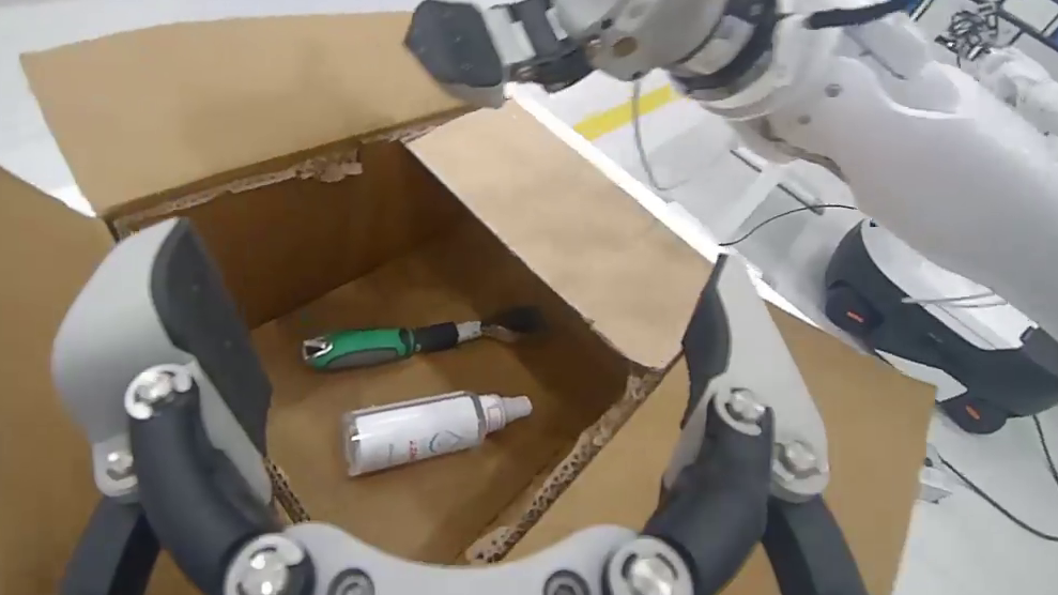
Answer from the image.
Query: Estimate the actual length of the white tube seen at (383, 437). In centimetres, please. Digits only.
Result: 13.8
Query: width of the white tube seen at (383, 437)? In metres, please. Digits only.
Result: 0.039
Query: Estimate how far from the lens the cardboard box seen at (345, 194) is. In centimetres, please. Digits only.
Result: 37.1
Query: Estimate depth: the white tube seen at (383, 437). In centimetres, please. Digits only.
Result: 32.8
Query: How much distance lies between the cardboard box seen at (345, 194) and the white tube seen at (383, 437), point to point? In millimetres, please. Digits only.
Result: 169
